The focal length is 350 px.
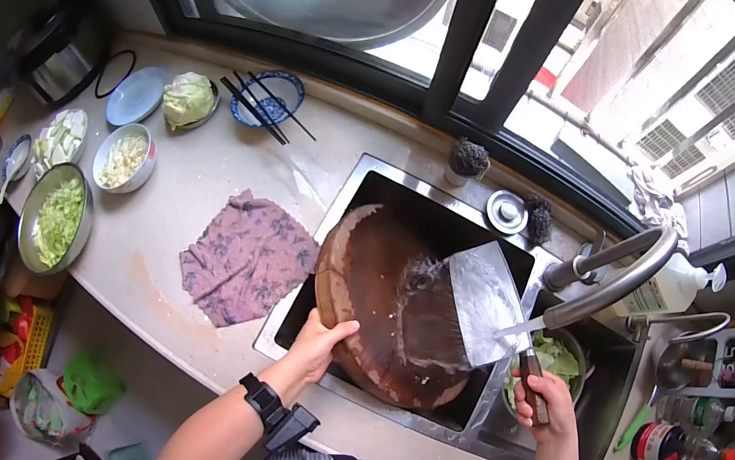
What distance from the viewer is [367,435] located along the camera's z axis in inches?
19.73

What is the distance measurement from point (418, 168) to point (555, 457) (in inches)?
21.35

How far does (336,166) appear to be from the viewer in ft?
2.15

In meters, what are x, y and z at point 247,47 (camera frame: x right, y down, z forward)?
(-0.261, -0.406, 0.664)

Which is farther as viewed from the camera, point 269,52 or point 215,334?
point 269,52

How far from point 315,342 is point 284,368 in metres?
0.05

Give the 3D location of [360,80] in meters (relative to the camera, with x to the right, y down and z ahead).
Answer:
(-0.015, -0.291, 0.637)

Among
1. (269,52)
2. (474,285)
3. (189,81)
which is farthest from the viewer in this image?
(269,52)

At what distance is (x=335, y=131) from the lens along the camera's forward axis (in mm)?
664

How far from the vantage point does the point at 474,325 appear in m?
0.46

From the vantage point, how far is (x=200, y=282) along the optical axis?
561 millimetres

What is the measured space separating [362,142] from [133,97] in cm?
58.2

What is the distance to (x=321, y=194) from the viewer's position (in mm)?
643

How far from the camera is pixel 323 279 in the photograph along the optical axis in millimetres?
501

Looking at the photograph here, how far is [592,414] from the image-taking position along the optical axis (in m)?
0.61

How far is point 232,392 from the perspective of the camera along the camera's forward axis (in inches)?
14.69

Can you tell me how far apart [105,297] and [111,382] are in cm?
105.9

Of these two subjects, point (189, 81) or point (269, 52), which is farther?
point (269, 52)

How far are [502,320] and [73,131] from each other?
944 millimetres

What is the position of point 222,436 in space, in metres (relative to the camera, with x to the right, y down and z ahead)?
(-0.160, 0.220, 0.309)

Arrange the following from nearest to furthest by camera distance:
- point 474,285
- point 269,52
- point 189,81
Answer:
point 474,285 < point 189,81 < point 269,52

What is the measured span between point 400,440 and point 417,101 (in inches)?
23.25
